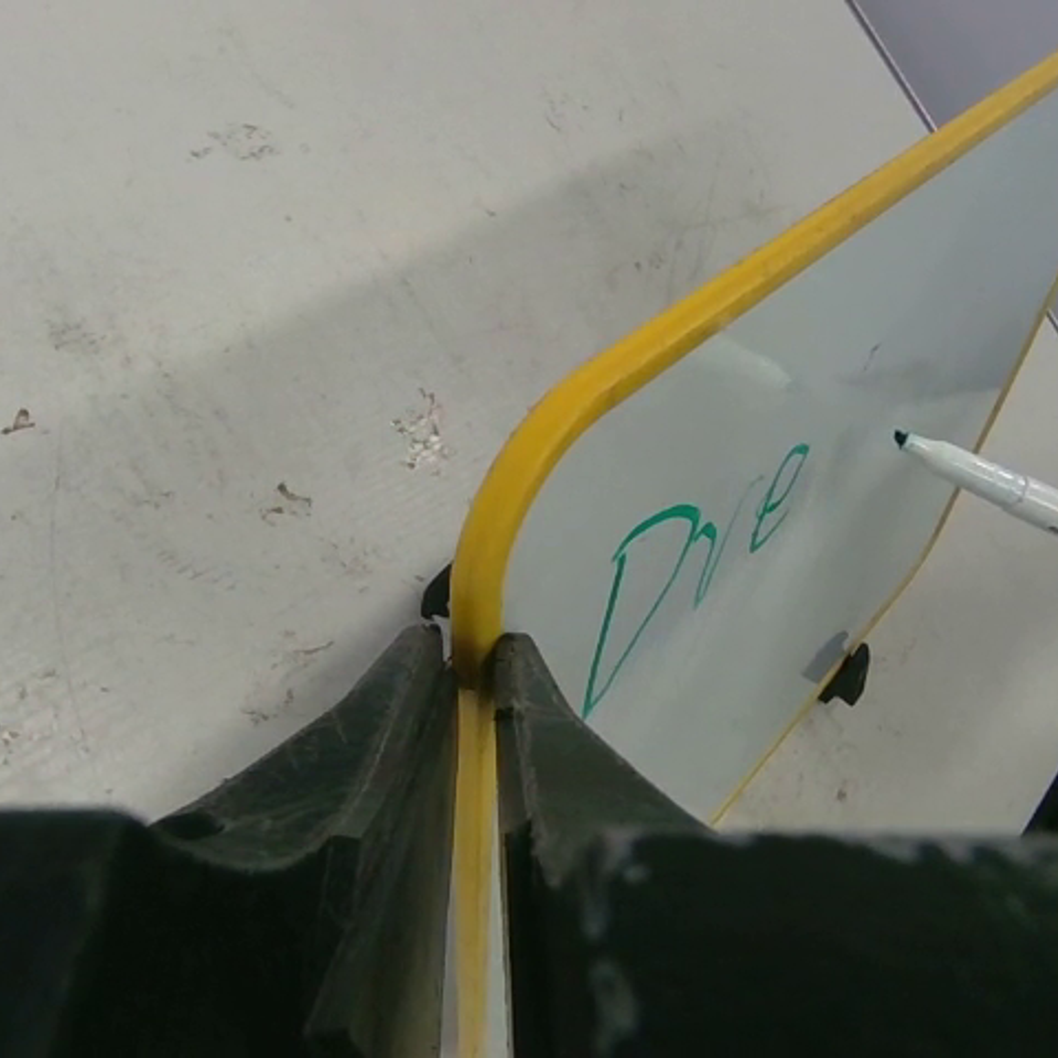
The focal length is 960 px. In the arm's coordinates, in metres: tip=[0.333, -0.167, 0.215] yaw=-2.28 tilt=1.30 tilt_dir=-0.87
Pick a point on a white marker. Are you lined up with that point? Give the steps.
White marker: at (1056, 512)
Spot straight below the gripper: (189, 785)
Gap right in the picture ≈ 0.146 m
Gap up in the picture ≈ 0.049 m
Picture right, in the arm's axes = (cos(yaw), sin(yaw)) = (cos(-2.28), sin(-2.28)) = (-0.651, -0.759)
Picture up, in the arm's axes = (-sin(yaw), cos(yaw)) = (0.759, -0.651)
Move = gap right · picture right + gap up · picture up = 0.146 · (-0.651, -0.759) + 0.049 · (0.759, -0.651) = (-0.058, -0.143) m
Target = tip + move = (0.333, -0.167) + (-0.058, -0.143) = (0.275, -0.310) m
Length of the move = √((-0.058)² + (-0.143)²) = 0.154 m
Lined up (within 0.02 m)? 0.154 ≥ 0.02, so no
